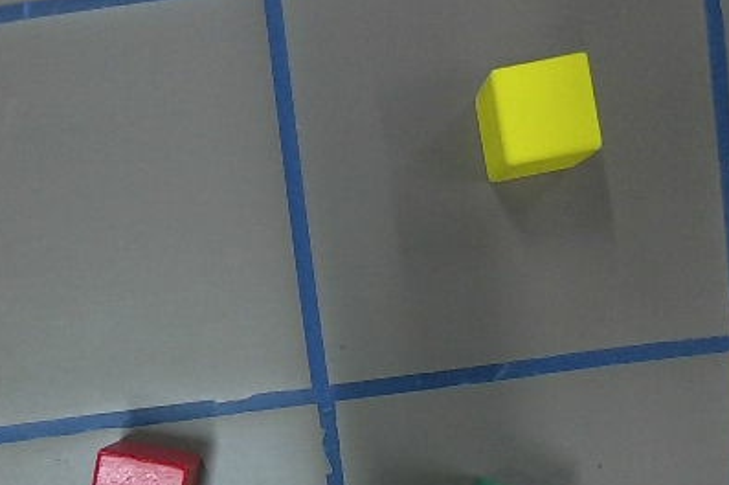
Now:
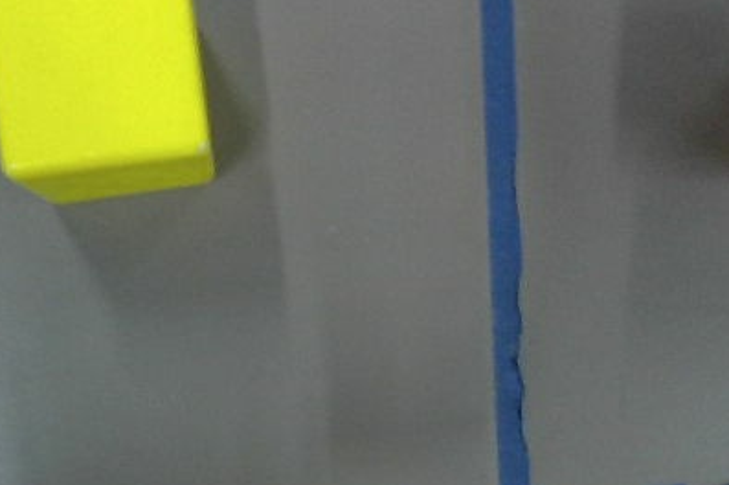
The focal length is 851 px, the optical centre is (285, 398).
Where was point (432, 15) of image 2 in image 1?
[685, 75]
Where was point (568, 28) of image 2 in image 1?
out of view
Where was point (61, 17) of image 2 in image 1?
[535, 90]
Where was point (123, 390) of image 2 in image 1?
[529, 279]
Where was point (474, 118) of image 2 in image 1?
[710, 126]
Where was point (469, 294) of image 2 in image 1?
[712, 219]
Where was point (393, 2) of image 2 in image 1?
[665, 70]
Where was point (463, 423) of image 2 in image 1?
[712, 288]
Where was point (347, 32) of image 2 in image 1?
[642, 86]
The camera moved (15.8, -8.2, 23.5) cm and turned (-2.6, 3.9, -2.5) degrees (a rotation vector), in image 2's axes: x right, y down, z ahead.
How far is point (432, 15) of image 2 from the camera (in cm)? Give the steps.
In image 1: (685, 75)
Lens distortion: small
Without the rotation = (685, 75) rotated by (2.6, -3.9, 2.5) degrees = (637, 57)
Shift in x = 637 − 432 = 205 px
Pixels from centre = 637 − 285 = 352 px
Depth = (focal length × move right − pixels from centre × move ahead) ÷ shift = (851 × 15.8 − 352 × 23.5) ÷ 205 = (13445.8 − 8272) ÷ 205 = 5173.8 ÷ 205 = 25.2 cm
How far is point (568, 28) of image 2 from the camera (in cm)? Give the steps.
In image 1: out of view, so can't triangulate
Depth ≈ 25.2 cm
